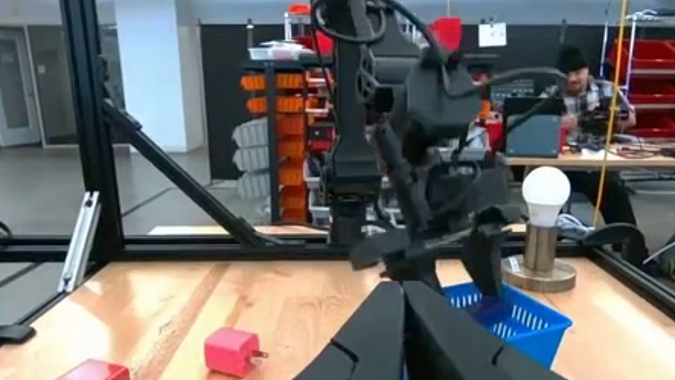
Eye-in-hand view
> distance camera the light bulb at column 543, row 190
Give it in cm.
60.8 cm
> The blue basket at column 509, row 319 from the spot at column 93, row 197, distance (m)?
0.578 m
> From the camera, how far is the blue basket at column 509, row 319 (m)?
0.474 m
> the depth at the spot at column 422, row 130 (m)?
0.412 m
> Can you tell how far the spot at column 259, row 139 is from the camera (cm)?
266.7 cm
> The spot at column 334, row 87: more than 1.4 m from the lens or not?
No
